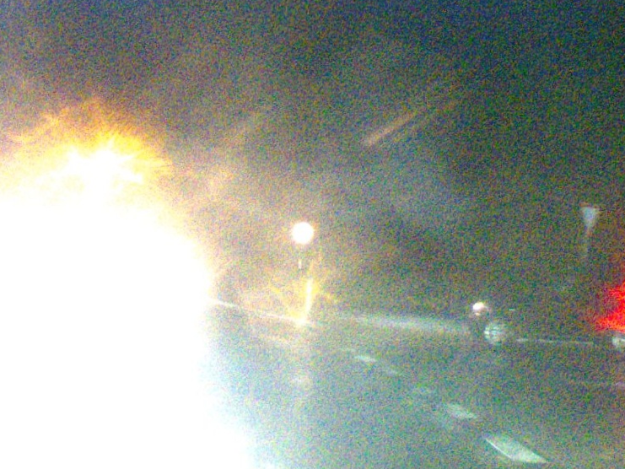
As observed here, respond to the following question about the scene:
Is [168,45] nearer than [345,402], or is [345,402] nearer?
[345,402]

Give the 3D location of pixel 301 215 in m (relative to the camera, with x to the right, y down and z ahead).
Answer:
(-0.35, -0.59, 45.02)

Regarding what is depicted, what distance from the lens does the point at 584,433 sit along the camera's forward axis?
12840 millimetres

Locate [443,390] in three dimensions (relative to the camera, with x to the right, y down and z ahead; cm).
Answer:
(170, 192, 1759)

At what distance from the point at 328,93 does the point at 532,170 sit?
14775 mm

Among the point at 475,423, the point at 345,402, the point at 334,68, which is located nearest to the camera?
the point at 475,423

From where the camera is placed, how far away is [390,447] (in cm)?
1186

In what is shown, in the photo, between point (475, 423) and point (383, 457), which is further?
point (475, 423)

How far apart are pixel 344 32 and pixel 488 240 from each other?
11.5 meters

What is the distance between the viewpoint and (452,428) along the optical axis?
13449 millimetres

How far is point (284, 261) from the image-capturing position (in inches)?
1769

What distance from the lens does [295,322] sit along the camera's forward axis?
44894 mm

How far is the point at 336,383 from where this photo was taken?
44.7 meters

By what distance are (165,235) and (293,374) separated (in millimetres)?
25634

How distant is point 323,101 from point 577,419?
31193mm

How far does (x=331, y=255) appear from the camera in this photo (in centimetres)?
4499

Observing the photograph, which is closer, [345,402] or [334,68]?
[345,402]

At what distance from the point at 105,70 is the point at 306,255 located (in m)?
16.8

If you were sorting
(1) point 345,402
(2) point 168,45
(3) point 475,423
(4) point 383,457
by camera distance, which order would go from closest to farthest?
(4) point 383,457
(3) point 475,423
(1) point 345,402
(2) point 168,45

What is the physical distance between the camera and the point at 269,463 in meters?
10.9

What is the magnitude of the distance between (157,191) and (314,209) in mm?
27674

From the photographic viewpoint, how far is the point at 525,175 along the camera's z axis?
31331 millimetres

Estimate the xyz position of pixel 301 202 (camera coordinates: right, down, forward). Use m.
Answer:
(-0.35, -1.01, 45.00)
